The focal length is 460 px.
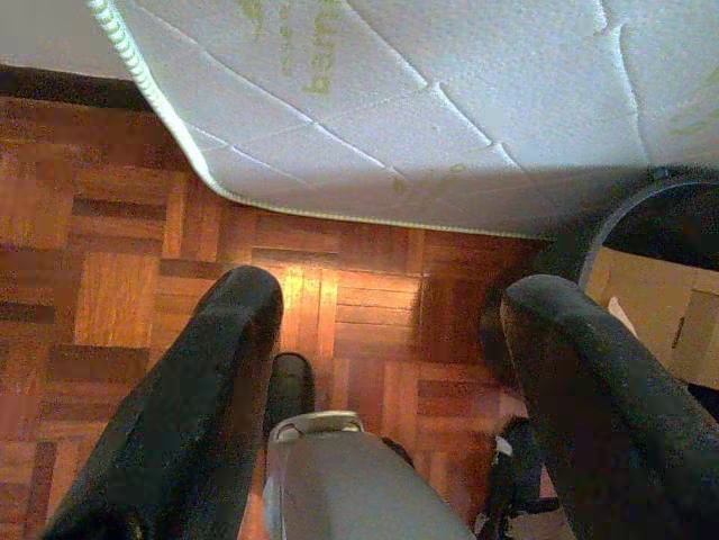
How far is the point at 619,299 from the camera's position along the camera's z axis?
538mm

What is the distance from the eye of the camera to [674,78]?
0.267m

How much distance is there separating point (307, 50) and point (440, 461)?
22.69 inches

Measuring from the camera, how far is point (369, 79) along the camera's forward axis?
0.287 m

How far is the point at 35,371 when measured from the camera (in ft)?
1.931

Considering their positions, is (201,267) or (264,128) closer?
(264,128)

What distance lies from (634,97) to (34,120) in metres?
0.699

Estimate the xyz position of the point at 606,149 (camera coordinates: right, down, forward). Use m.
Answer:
(0.206, -0.103, 0.370)

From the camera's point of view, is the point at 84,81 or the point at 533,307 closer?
the point at 533,307

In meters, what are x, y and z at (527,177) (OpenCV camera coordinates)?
(0.165, -0.094, 0.440)

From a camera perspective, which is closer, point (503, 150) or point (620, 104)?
point (620, 104)

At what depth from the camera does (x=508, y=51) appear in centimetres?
25.0

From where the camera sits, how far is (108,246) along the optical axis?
0.609m

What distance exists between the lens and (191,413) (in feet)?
0.194

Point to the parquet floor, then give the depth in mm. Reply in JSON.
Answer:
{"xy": [112, 282], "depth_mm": 607}

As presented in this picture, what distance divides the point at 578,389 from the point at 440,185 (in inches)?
16.48

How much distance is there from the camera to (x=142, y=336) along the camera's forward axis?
0.607 metres

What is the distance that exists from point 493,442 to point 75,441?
1.875ft

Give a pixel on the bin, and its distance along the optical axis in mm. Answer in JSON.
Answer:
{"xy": [629, 204], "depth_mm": 406}
